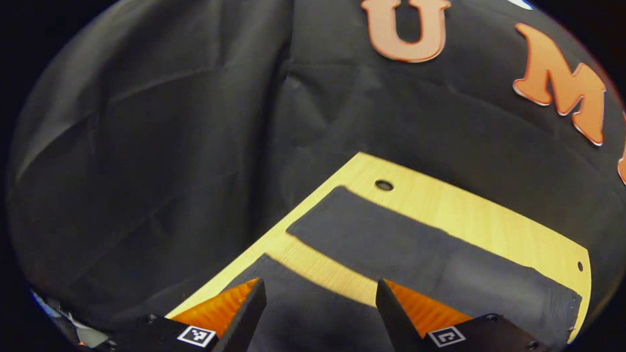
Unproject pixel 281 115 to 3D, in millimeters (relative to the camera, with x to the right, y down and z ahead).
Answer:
(-117, -261, 762)

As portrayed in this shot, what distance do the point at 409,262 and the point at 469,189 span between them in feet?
1.359

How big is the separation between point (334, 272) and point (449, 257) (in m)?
0.246

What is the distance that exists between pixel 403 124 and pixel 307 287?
59.6cm

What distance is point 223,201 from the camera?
699 mm

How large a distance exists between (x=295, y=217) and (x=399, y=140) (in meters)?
0.461

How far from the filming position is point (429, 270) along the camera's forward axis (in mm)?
315

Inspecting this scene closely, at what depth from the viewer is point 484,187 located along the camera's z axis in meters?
0.505

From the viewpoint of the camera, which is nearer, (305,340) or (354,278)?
(305,340)

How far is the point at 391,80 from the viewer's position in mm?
568

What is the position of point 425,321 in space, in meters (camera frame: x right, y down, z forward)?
(0.054, 0.079, 0.068)

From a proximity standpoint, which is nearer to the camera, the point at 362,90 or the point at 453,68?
the point at 453,68

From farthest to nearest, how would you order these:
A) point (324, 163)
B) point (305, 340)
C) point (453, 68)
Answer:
1. point (324, 163)
2. point (453, 68)
3. point (305, 340)

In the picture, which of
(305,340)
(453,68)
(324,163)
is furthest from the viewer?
(324,163)

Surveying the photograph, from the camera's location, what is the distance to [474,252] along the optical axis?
0.346m

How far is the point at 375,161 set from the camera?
2.254ft

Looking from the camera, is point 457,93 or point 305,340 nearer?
point 305,340

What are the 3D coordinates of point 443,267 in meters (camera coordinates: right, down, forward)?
(0.252, 0.195, 0.318)

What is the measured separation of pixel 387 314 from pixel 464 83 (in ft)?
2.078

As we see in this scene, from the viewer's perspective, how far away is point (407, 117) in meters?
0.604

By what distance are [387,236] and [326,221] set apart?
13.0 cm

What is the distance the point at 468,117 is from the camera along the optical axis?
1.533 feet

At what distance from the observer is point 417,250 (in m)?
0.359
